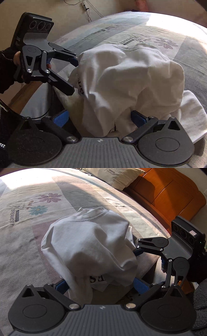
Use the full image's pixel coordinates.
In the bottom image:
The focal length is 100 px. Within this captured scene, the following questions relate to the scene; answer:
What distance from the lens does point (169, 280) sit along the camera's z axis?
14.4 centimetres

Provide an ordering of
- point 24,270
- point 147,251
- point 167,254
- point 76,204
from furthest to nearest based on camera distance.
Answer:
point 76,204 > point 147,251 > point 167,254 > point 24,270

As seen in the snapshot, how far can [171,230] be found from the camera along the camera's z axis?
2.265 feet

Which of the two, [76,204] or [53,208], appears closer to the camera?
[53,208]

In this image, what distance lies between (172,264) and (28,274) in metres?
0.302

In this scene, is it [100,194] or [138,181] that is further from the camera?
[138,181]

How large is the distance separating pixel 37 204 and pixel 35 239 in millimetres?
190

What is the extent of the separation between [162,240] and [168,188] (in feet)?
2.685

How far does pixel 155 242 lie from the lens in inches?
8.77

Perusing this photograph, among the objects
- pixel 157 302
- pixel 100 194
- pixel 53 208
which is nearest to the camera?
pixel 157 302

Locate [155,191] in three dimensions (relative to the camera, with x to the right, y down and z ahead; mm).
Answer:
(505, -606, 668)

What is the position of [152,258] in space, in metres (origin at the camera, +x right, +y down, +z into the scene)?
(0.212, 0.015, 0.374)

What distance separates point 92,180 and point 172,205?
75.8cm

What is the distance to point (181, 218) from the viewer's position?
6.11 inches

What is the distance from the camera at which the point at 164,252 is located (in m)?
0.190

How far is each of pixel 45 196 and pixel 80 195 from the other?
17.7 centimetres

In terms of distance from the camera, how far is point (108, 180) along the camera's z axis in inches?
29.49

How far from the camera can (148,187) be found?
0.699m

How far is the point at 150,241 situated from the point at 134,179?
2.843ft

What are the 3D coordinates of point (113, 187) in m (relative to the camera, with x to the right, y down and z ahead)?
(0.104, -0.661, 0.775)

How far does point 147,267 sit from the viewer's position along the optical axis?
1.072 ft

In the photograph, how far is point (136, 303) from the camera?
0.062 m

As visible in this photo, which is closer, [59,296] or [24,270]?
[59,296]
